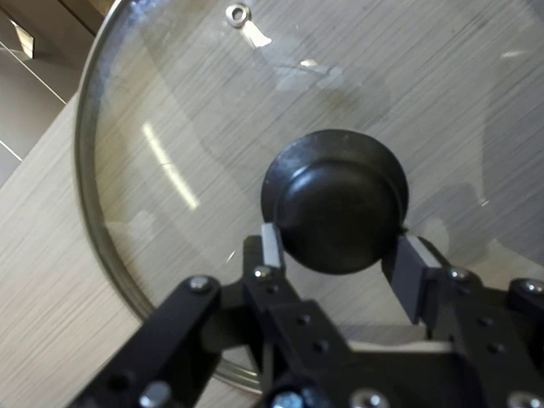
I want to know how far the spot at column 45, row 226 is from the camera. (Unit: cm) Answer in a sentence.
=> The range from the camera to the spot at column 45, row 226 is 22.6cm.
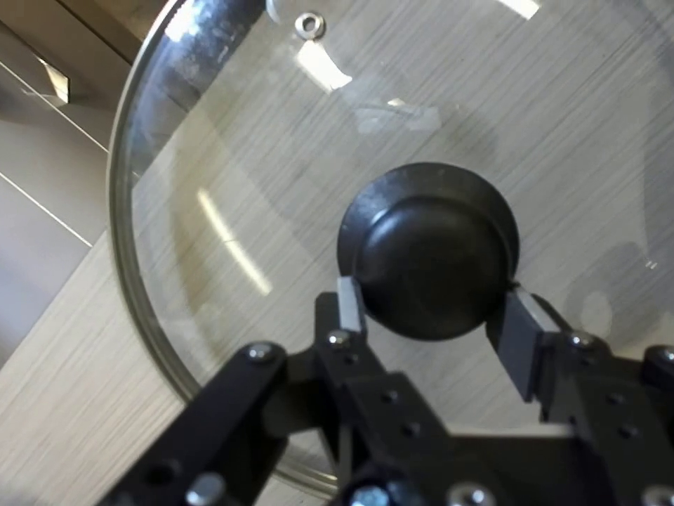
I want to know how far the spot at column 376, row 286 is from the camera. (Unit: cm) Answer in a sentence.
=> The range from the camera to the spot at column 376, row 286 is 15.8cm.
